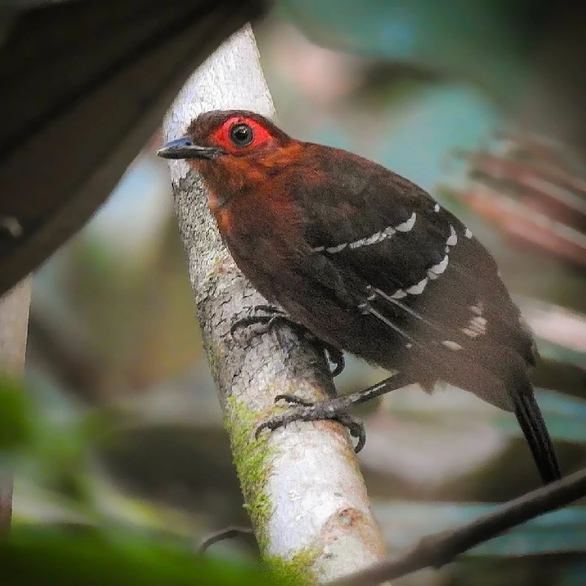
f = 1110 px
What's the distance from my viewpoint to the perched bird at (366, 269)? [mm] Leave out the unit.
295
